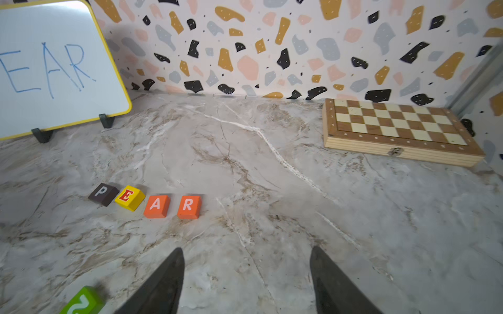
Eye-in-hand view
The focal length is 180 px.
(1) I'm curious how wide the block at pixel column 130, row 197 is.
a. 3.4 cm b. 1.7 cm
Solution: a
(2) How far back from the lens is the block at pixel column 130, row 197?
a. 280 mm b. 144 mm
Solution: a
